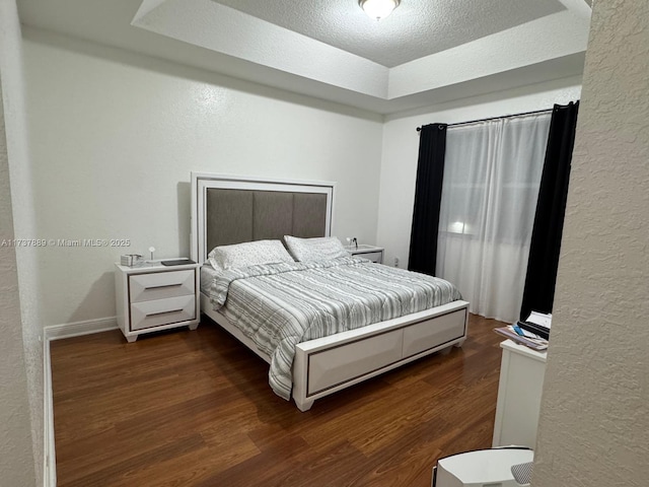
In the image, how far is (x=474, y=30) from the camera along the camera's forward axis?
10.3 feet

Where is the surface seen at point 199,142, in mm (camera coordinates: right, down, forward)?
(-1201, -967, 3490)

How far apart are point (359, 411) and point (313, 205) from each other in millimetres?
2556

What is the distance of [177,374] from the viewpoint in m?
2.52

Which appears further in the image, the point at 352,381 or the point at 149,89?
the point at 149,89

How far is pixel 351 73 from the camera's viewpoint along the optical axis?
3.83m

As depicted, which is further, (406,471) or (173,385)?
(173,385)

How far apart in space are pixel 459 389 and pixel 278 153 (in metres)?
2.89

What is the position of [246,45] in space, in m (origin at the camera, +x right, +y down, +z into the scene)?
(-0.66, -1.69, 3.10)

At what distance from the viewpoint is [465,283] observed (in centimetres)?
418

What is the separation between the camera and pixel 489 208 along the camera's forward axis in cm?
388

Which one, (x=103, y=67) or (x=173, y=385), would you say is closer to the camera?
(x=173, y=385)

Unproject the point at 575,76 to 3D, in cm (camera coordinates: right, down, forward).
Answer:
(222, -148, 322)

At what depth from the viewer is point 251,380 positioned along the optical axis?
247 cm

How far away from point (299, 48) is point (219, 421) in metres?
3.17

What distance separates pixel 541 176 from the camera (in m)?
3.46

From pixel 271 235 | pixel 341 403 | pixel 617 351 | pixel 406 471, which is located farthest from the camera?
pixel 271 235

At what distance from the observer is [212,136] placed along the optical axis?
3561mm

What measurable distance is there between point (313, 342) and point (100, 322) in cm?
213

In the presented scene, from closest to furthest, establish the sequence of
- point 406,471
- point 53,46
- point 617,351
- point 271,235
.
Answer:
point 617,351 < point 406,471 < point 53,46 < point 271,235

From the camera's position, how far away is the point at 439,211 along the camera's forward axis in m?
4.32

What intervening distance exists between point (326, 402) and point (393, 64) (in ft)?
11.6

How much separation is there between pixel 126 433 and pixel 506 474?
180cm
